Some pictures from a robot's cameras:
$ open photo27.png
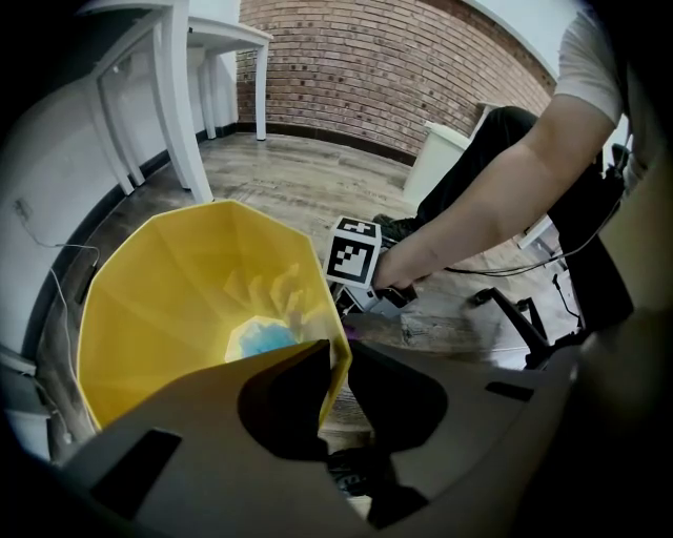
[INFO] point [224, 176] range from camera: 63.9 cm
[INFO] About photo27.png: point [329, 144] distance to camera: 109.1 cm
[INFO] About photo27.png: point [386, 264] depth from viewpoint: 21.8 cm
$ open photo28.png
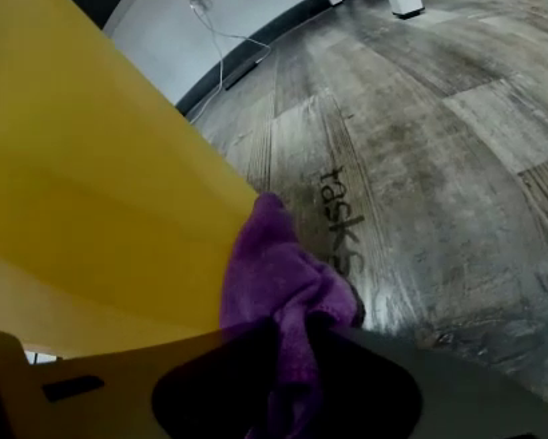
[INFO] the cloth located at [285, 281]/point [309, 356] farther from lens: the cloth located at [285, 281]
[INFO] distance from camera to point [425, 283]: 9.5 cm
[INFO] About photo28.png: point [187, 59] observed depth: 91.5 cm
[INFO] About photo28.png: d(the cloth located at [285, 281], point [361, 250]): 5.8 cm
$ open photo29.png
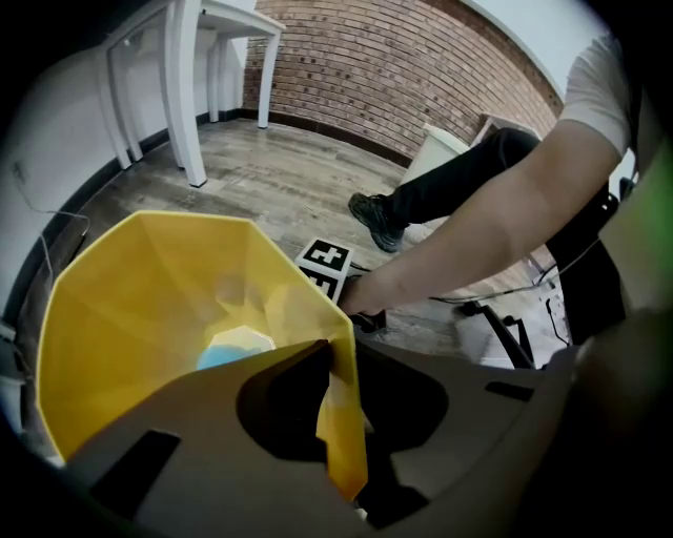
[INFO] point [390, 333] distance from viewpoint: 39.4 cm
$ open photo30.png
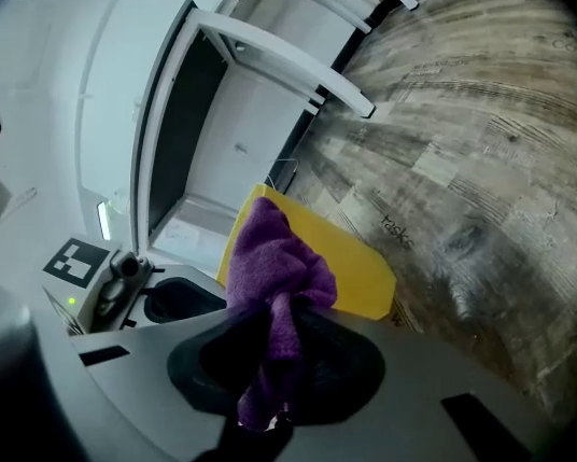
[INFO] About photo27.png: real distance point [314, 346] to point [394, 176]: 116.8 cm
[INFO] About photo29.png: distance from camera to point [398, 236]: 55.2 cm
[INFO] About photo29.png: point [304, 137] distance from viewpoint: 98.0 cm
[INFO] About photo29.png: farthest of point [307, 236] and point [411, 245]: point [411, 245]
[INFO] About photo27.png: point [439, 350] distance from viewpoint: 37.9 cm
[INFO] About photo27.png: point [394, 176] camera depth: 96.3 cm
